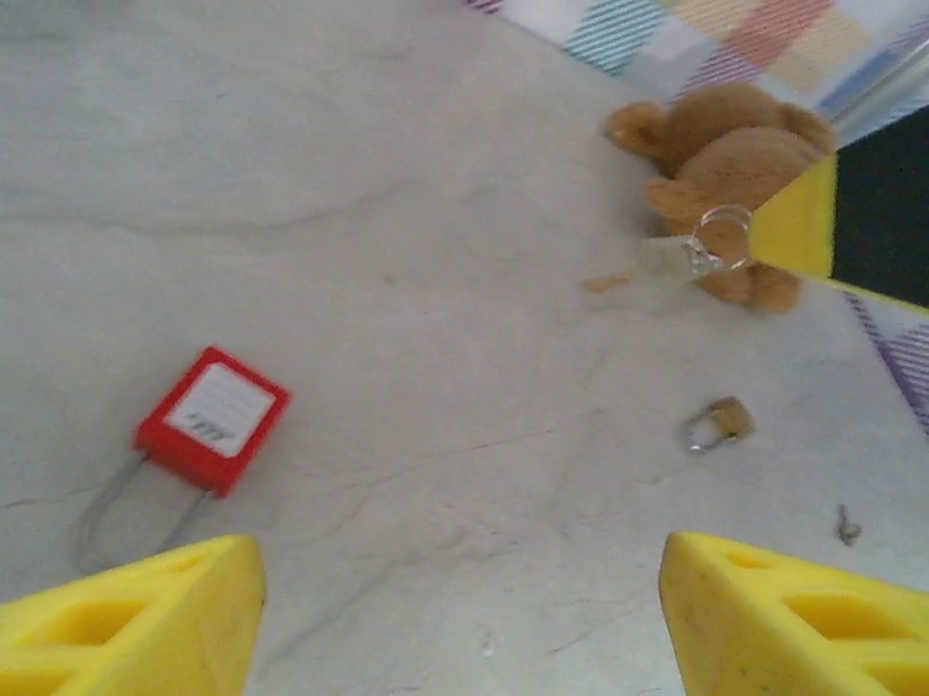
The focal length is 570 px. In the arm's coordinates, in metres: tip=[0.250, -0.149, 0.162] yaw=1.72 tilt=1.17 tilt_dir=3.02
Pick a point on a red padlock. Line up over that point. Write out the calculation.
Red padlock: at (205, 434)
Going straight down, the gripper lands at: (237, 671)
Offset right in the image ≈ -0.033 m
Offset up in the image ≈ 0.071 m
Image right, in the arm's axes = (cos(yaw), sin(yaw)) = (cos(1.72), sin(1.72)) = (-0.149, 0.989)
Image up, in the arm's axes = (-sin(yaw), cos(yaw)) = (-0.989, -0.149)
Move = offset right * image right + offset up * image up = -0.033 * (-0.149, 0.989) + 0.071 * (-0.989, -0.149) = (-0.065, -0.043) m
Goal = tip + move = (0.250, -0.149) + (-0.065, -0.043) = (0.185, -0.192) m
Distance to move = sqrt((-0.065)^2 + (-0.043)^2) = 0.078 m
Lined up to begin with (within 0.02 m)? 0.078 >= 0.02, so no
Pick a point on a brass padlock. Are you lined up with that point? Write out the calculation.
Brass padlock: at (730, 419)
Going straight down, the gripper lands at: (237, 671)
Offset right in the image ≈ 0.299 m
Offset up in the image ≈ 0.170 m
Image right, in the arm's axes = (cos(yaw), sin(yaw)) = (cos(1.72), sin(1.72)) = (-0.149, 0.989)
Image up, in the arm's axes = (-sin(yaw), cos(yaw)) = (-0.989, -0.149)
Move = offset right * image right + offset up * image up = 0.299 * (-0.149, 0.989) + 0.170 * (-0.989, -0.149) = (-0.213, 0.270) m
Goal = tip + move = (0.250, -0.149) + (-0.213, 0.270) = (0.037, 0.121) m
Distance to move = sqrt((-0.213)^2 + 0.270^2) = 0.344 m
Lined up (within 0.02 m)? 0.344 >= 0.02, so no
